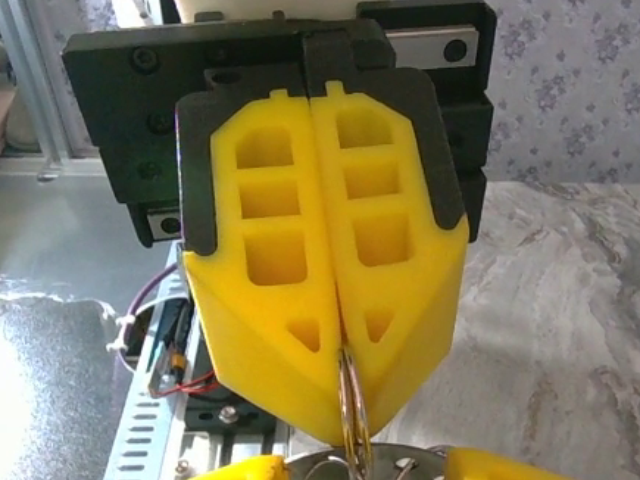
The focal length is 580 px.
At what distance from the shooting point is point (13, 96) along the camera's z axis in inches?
31.69

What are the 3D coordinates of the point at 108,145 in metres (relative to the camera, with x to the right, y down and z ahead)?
(-0.050, -0.023, 0.141)

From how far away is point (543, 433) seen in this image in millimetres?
435

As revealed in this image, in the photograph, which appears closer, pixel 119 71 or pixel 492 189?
pixel 119 71

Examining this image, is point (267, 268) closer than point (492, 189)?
Yes

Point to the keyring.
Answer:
[353, 417]

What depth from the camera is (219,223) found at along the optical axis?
0.335ft

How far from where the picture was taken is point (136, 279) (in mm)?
570

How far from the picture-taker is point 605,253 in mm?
608

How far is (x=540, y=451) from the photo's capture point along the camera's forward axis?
1.385 ft

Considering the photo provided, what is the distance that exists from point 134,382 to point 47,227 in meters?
0.24

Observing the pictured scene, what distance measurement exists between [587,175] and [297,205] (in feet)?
2.55

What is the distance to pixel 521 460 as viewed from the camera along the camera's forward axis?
41.7 centimetres

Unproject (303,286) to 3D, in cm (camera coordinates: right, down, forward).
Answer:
(-0.3, 0.8, 9.7)

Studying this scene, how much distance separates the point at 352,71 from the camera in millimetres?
123

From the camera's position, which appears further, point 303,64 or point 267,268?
point 303,64

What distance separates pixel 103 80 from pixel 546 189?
2.178 ft

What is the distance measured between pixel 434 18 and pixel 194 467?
1.209ft
